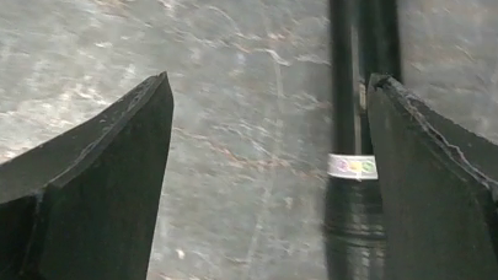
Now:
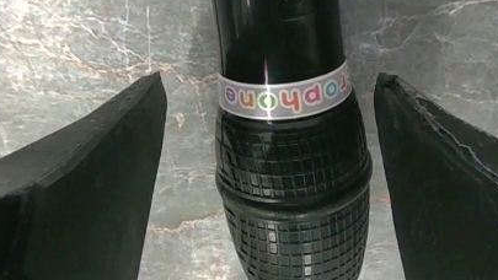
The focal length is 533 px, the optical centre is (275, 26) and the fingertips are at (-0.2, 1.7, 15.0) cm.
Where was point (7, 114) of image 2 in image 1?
[172, 188]
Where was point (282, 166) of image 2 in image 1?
[372, 208]
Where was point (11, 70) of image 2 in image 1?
[183, 156]
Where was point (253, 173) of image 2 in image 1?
[352, 213]
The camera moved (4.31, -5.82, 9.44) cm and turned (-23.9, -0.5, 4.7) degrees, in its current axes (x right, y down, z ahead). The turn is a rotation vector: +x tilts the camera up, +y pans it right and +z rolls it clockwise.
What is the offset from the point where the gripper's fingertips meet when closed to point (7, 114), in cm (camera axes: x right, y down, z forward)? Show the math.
Same point in image 1: (172, 188)
Lens distortion: small
Without the rotation = (172, 188) rotated by (23.9, 0.5, -4.7) degrees = (185, -32)
Shift in x = 185 - 7 = 178 px
Pixels from centre = 185 - 275 = -90 px
Depth = (focal length × move right - pixels from centre × move ahead) / shift = (533 × 4.31 - (-90) × 9.44) / 178 = (2297.23 - (-849.6)) / 178 = 3146.83 / 178 = 17.7 cm
Right of the camera = (x - centre x) × depth / focal length = (7 - 275) × 17.7 / 533 = -8.9 cm
Down from the camera = (y - centre y) × depth / focal length = (114 - 26) × 17.7 / 533 = 2.9 cm
From the fingertips = (right, down, depth) - fingertips = (-8.9, 2.9, 17.7) - (-0.2, 1.7, 15.0) = (-8.7, 1.2, 2.7) cm
If I closed now, would that point be between the fingertips? no
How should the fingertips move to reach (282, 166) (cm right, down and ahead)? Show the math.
Same point in image 1: (372, 208)
Lens distortion: small
Without the rotation = (372, 208) rotated by (23.9, 0.5, -4.7) degrees = (377, -29)
Shift in y = -29 - 166 = -195 px
Pixels from centre = -29 - 26 = -55 px
Depth = (focal length × move down - pixels from centre × move ahead) / shift = (533 × (-5.82) - (-55) × 9.44) / (-195) = (-3102.06 - (-519.2)) / (-195) = -2582.86 / (-195) = 13.2 cm
Right of the camera = (x - centre x) × depth / focal length = (282 - 275) × 13.2 / 533 = 0.2 cm
Down from the camera = (y - centre y) × depth / focal length = (166 - 26) × 13.2 / 533 = 3.5 cm
From the fingertips = (right, down, depth) - fingertips = (0.2, 3.5, 13.2) - (-0.2, 1.7, 15.0) = (0.4, 1.8, -1.8) cm
If I closed now, would that point be between the fingertips? maybe
